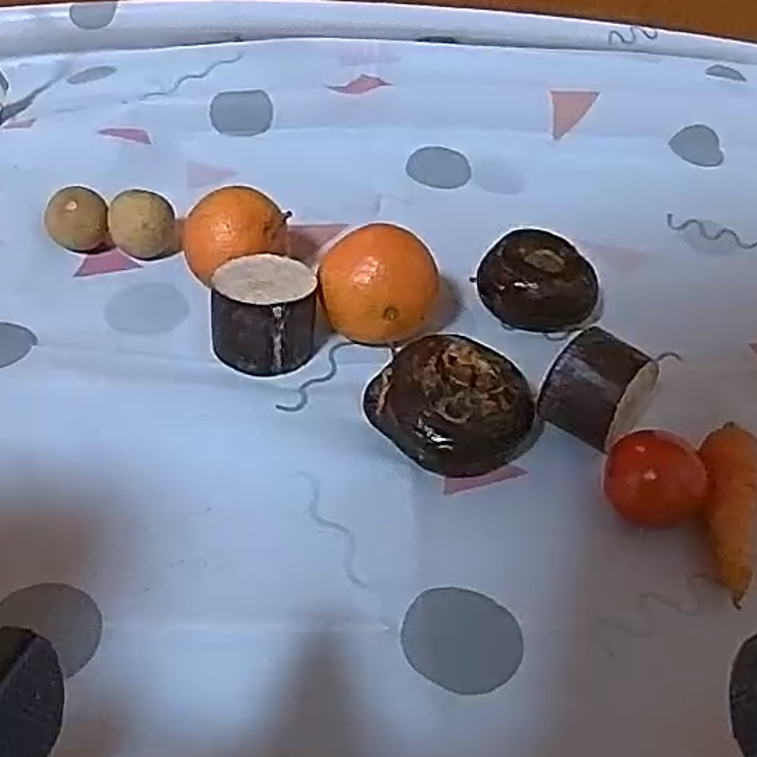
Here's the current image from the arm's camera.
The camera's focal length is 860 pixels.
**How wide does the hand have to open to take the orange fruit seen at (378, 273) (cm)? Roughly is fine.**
4 cm

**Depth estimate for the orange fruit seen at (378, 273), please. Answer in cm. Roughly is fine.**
28 cm

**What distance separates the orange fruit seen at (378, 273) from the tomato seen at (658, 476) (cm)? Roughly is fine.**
11 cm

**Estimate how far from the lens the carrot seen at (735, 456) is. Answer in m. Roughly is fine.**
0.24 m

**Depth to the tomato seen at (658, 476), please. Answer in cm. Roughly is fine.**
23 cm

